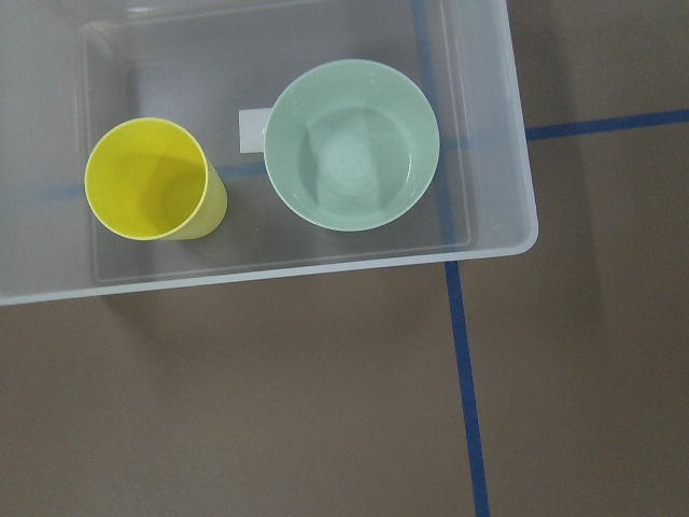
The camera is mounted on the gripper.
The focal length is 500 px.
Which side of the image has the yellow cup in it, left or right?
Left
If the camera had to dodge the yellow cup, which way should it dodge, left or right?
Right
